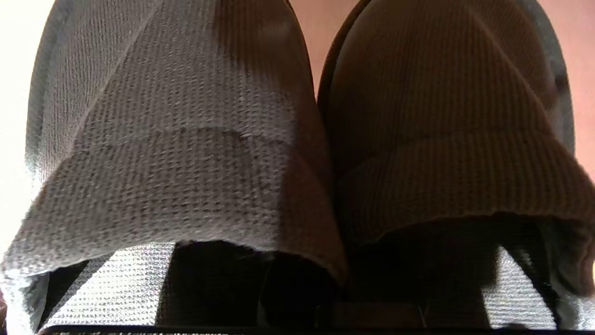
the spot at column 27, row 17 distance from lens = 248 mm
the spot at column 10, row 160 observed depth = 296 mm
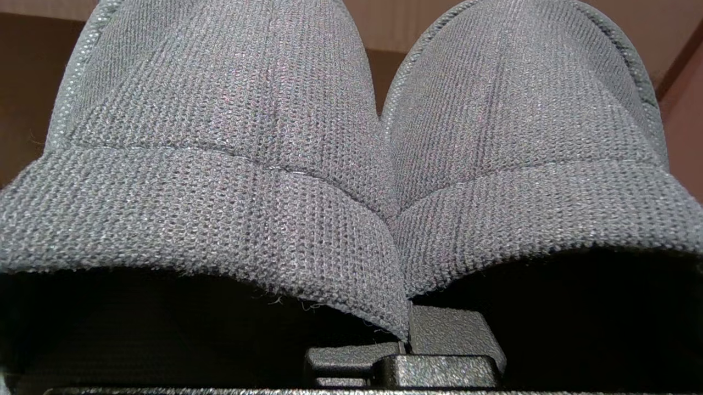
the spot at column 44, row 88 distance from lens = 761 mm
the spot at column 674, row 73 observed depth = 541 mm
